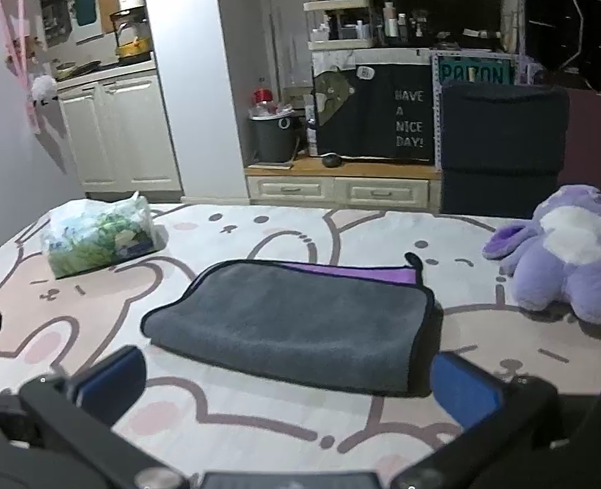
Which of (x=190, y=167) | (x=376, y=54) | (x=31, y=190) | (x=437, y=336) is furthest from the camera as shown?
(x=190, y=167)

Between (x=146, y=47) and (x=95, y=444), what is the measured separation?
2623 millimetres

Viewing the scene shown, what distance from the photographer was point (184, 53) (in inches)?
83.99

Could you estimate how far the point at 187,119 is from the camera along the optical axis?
233.6 centimetres

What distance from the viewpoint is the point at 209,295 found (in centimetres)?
53.2

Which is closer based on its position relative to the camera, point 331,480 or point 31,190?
point 331,480

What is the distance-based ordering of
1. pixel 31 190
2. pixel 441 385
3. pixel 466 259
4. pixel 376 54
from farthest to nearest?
pixel 376 54
pixel 31 190
pixel 466 259
pixel 441 385

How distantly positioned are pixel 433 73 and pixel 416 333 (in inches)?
70.41

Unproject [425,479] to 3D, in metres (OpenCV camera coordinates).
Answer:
(0.018, 0.034, 0.056)

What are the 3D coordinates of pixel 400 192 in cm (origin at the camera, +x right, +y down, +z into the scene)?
(50.2, -26.1, 218.6)

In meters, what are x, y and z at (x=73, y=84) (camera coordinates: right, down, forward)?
(-1.443, -1.030, 2.436)

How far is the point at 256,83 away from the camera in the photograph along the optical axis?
7.889 ft

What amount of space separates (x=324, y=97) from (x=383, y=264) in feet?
5.827

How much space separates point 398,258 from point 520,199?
0.829m

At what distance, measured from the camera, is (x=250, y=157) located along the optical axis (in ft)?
7.949

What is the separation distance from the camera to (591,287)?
0.386 metres

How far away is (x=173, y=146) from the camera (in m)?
2.484

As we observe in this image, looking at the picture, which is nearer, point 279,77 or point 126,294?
point 126,294

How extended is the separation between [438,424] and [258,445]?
0.156 m

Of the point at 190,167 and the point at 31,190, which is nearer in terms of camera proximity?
the point at 31,190

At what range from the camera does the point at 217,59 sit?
6.916ft

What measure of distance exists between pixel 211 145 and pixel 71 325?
1987 millimetres

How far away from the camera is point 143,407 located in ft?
1.293
